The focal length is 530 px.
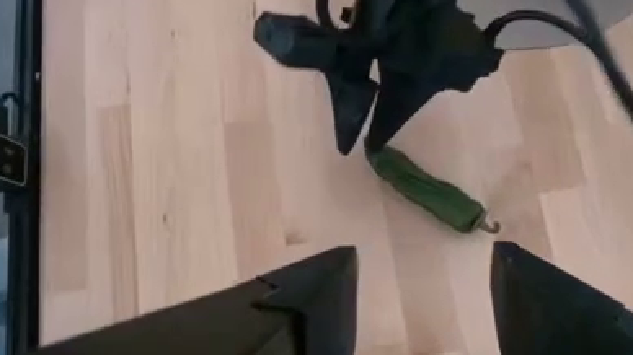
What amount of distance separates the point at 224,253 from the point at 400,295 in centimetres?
16.4

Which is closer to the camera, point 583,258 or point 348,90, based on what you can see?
point 348,90

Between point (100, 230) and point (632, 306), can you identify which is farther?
point (100, 230)

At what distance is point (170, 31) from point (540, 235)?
0.426 m

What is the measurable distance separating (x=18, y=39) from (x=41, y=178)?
0.554ft

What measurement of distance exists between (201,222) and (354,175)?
15.0 cm

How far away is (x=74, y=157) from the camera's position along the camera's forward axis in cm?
54.7

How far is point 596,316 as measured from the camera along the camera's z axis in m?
0.068

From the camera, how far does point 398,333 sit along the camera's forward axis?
1.465ft

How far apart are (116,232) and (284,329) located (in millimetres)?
488

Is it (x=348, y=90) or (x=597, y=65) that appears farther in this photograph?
(x=597, y=65)

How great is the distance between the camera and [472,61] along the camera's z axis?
32.5 cm

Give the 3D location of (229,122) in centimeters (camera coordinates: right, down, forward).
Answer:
(-8.4, -5.4, 53.2)

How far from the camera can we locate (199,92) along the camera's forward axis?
1.794 ft

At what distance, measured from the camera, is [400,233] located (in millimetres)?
472

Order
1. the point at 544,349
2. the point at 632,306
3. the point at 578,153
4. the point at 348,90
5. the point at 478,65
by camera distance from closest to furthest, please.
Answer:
the point at 544,349, the point at 478,65, the point at 348,90, the point at 632,306, the point at 578,153

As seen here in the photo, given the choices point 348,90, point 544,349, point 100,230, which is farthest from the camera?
point 100,230

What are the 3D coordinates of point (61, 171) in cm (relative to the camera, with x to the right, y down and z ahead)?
(-25.1, -0.6, 54.5)

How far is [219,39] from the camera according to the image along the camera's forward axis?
1.845 feet

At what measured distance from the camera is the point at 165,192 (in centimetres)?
51.9

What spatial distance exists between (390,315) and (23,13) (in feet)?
1.690

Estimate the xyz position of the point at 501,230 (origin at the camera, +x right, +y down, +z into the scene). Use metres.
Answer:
(0.166, 0.047, 0.459)

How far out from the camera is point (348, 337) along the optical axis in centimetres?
9.6
